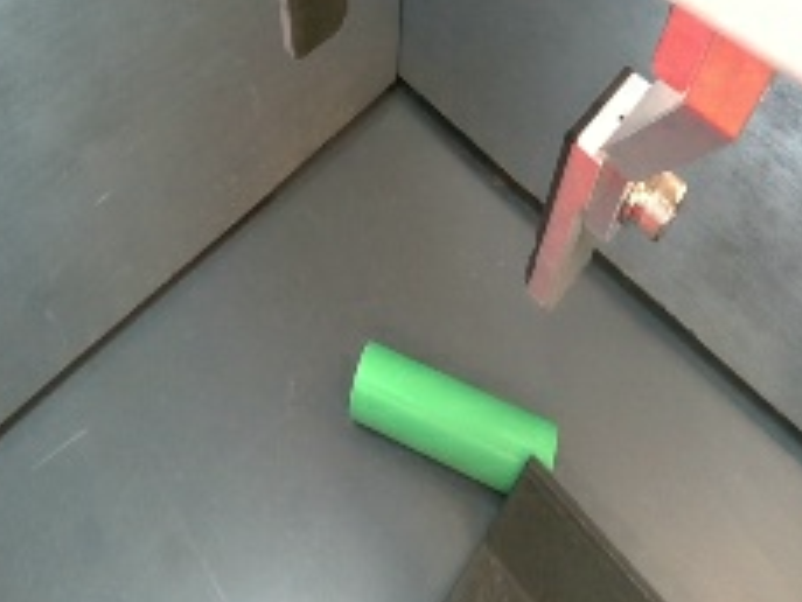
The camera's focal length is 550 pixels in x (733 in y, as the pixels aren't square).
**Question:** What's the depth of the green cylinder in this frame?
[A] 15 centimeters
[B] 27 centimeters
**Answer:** B

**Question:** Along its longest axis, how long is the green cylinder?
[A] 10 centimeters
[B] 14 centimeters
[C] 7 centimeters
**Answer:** A

